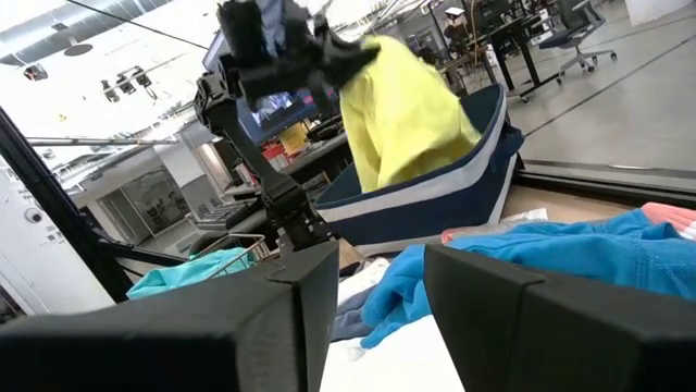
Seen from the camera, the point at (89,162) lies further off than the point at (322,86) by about 364.7 centimetres.
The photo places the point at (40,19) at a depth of 334.9 centimetres.
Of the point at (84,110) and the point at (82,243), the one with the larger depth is the point at (84,110).
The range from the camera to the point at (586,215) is 42.6 centimetres.
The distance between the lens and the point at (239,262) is 53.9 centimetres.
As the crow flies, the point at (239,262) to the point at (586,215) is 47.6 centimetres.
